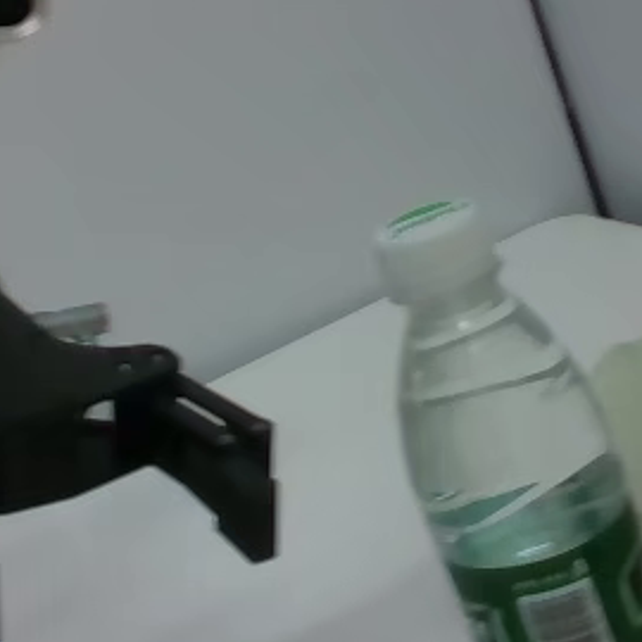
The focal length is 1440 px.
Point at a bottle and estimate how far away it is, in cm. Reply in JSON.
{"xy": [517, 474], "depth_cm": 39.3}
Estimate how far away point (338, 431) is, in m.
0.743
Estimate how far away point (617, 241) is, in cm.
86.9
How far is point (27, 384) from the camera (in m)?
0.371
